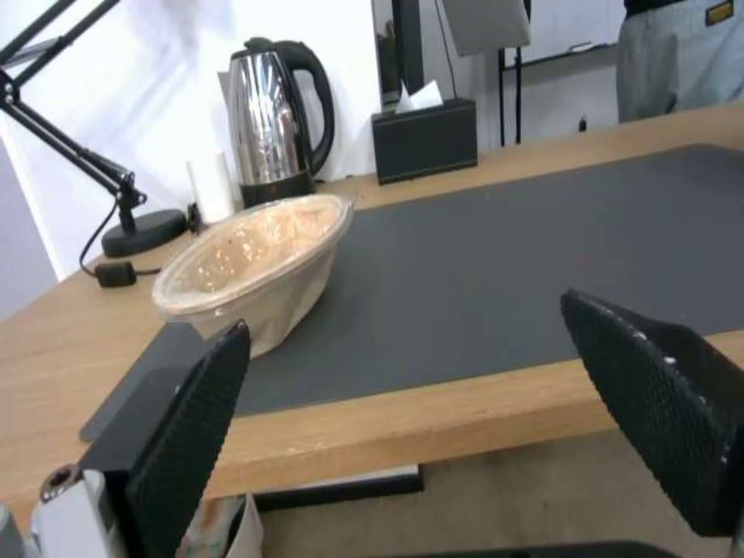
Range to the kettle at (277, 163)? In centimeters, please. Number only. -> 71.2
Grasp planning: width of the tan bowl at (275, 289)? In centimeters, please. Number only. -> 12.6
